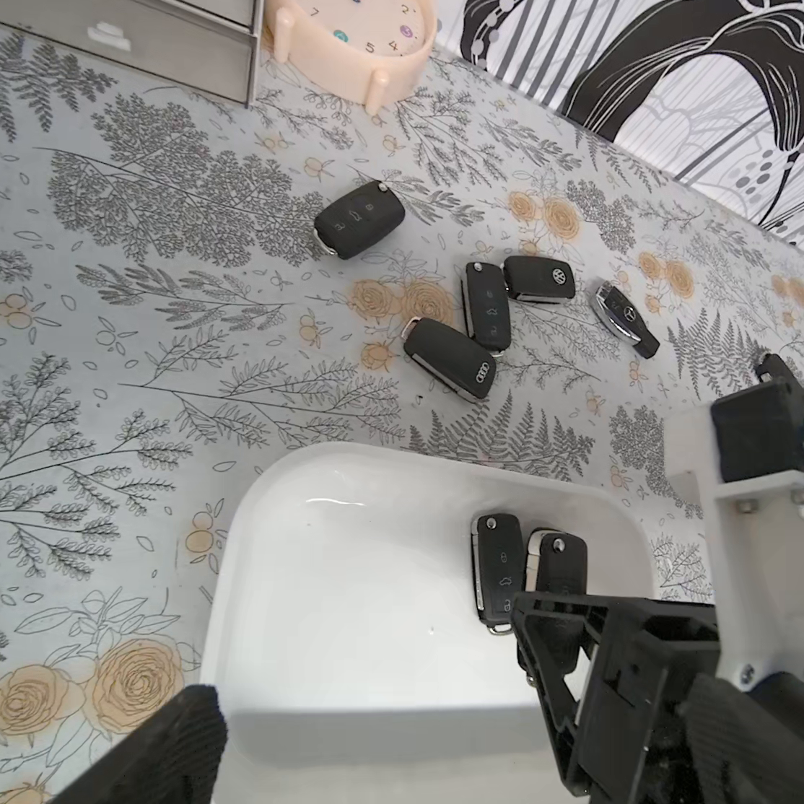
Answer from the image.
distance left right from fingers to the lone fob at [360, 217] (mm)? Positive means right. -58
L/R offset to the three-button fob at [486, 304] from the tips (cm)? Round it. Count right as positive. 3
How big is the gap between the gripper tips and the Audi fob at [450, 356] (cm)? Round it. 25
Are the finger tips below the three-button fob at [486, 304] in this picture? yes
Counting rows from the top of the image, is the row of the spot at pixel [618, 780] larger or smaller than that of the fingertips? larger
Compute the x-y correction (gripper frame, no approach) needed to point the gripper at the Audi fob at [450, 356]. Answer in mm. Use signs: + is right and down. 3, 23
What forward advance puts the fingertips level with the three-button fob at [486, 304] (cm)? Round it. 30
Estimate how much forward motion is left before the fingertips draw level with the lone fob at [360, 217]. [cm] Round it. 29
